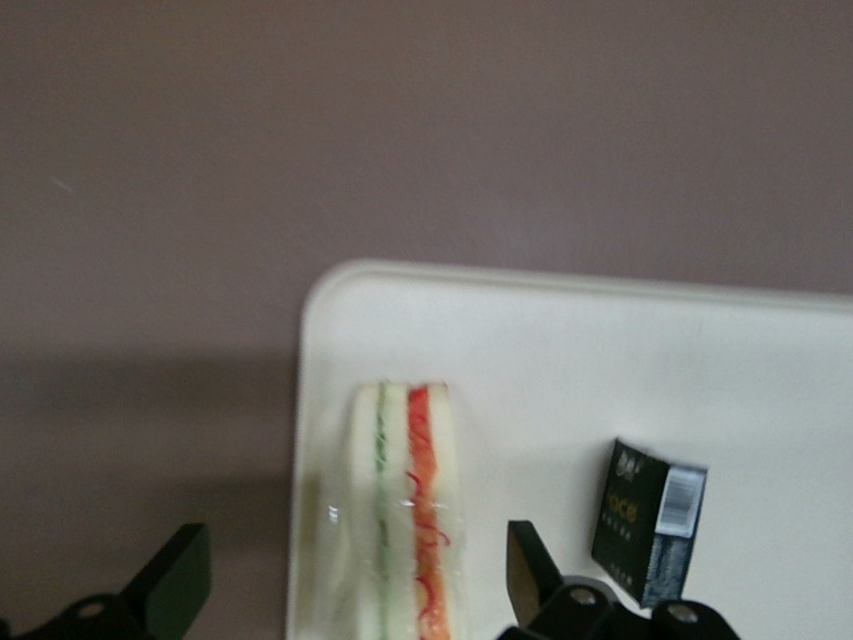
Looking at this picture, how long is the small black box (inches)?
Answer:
around 2.8 inches
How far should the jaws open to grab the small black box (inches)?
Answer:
around 2.0 inches
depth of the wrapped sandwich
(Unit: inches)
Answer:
around 8.4 inches
